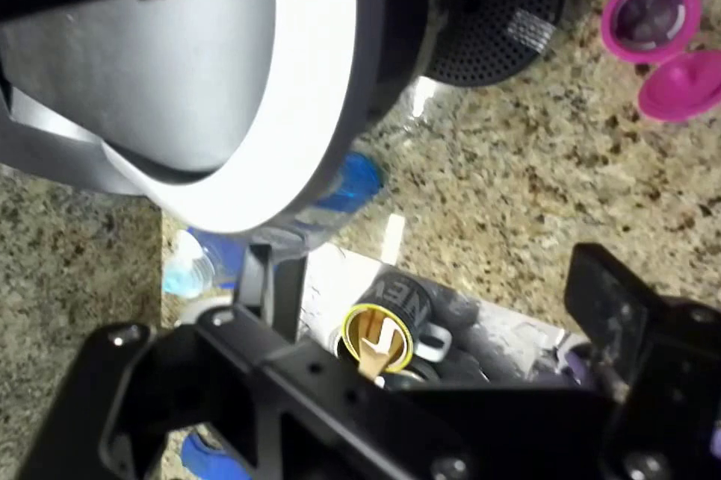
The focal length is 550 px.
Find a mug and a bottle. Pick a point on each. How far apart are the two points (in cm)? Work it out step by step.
Mug: pixel (395, 303), depth ≈ 67.2 cm
Bottle: pixel (202, 266), depth ≈ 33.4 cm
Offset in the image plane ≈ 18.1 cm
Depth offset = 67.2 - 33.4 = 33.8 cm
Distance = sqrt(offset in the image plane^2 + depth offset^2) = sqrt(18.1^2 + 33.8^2) = 38.3 cm
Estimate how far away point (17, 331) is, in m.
0.530
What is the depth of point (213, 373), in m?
0.111
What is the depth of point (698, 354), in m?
0.097
